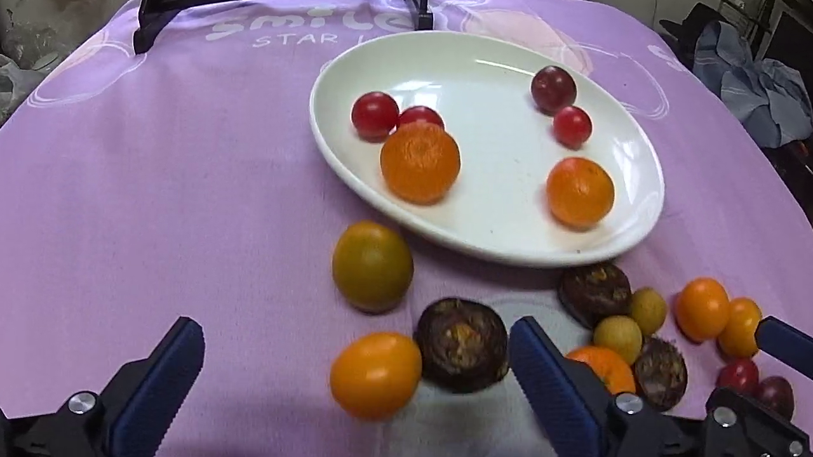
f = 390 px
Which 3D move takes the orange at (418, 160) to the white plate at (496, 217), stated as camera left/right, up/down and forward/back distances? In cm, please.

Right 4.8 cm, down 3.0 cm and forward 1.3 cm.

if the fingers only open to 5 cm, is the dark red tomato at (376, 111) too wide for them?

No.

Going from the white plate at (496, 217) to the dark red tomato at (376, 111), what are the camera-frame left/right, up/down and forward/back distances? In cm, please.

Left 6.8 cm, up 6.7 cm and forward 2.5 cm.

